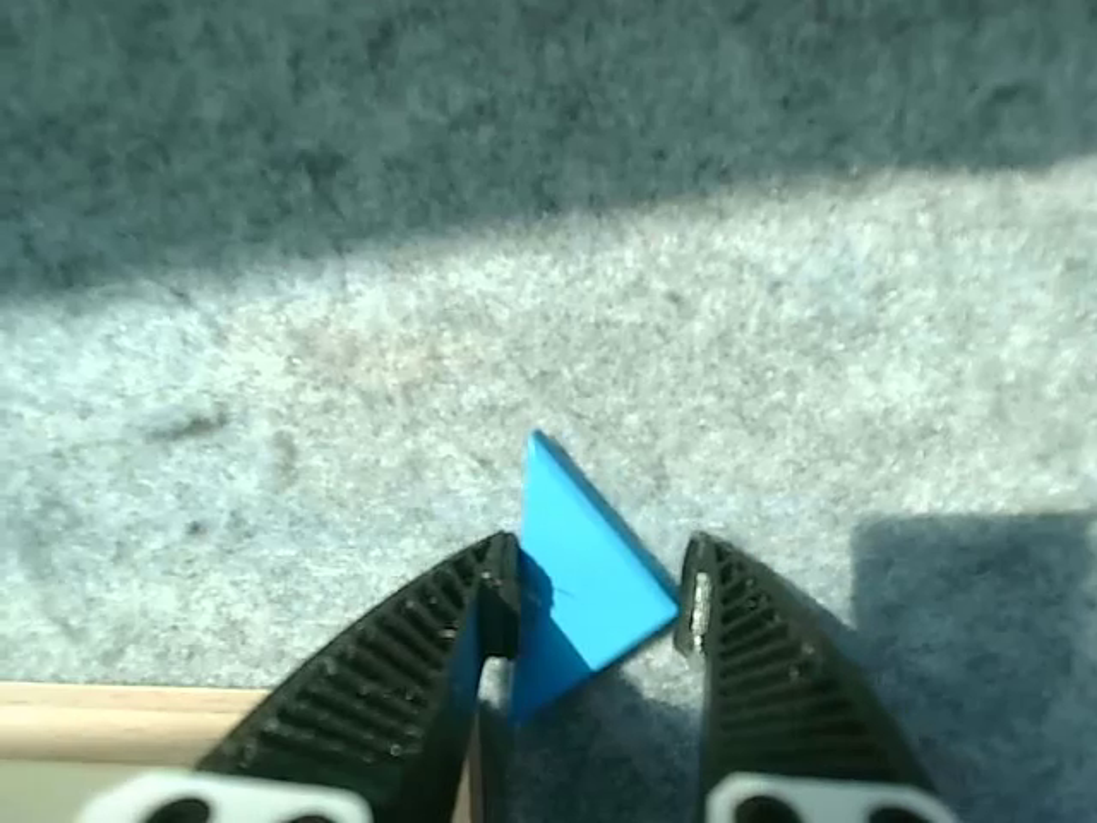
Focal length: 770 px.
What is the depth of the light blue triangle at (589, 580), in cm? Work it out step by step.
Physical size ~ 2.3 cm
Opposite edges: (522, 576), (673, 585)
Size in pixels = sqrt((673 - 522)**2 + (585 - 576)**2) = 151 px
Distance = focal length * physical size / size in pixels = 770 * 2.3 / 151 = 11.7 cm
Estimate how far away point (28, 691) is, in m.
0.136
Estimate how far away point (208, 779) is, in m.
0.074
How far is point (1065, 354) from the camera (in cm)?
11.3
